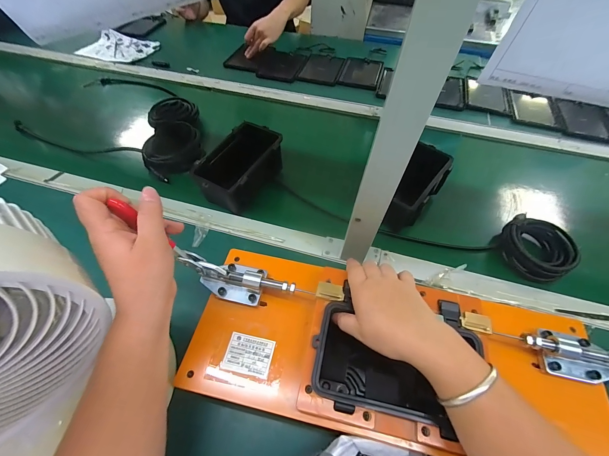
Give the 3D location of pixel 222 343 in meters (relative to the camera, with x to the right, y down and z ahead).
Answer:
(-0.097, 0.137, 0.335)

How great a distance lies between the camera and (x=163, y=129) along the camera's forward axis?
63.3cm

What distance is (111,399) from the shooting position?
23.9cm

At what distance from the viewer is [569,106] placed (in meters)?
0.75

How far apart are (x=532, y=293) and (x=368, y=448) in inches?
13.90

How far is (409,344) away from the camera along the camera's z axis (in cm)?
26.4

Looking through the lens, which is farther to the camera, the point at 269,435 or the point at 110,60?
the point at 110,60

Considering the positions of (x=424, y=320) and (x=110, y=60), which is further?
(x=110, y=60)

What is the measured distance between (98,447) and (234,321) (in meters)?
0.16

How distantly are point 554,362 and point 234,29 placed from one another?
1.45m

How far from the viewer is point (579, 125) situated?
2.366 ft

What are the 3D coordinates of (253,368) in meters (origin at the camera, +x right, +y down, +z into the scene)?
(-0.057, 0.159, 0.320)

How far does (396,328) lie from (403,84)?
0.22 metres

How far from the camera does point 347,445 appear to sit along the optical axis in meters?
0.29

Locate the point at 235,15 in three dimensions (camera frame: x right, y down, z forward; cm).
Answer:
(-31.2, -96.8, 128.2)

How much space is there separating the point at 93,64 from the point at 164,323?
101.9 cm

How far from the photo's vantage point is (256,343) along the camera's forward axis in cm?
33.7

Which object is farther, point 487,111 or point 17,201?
point 487,111

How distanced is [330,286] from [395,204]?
21.0 cm

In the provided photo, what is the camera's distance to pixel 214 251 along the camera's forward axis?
0.50m

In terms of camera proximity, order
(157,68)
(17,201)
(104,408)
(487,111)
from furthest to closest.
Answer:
(157,68) → (487,111) → (17,201) → (104,408)

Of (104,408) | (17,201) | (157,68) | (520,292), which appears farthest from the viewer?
(157,68)

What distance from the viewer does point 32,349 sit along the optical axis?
0.723 ft
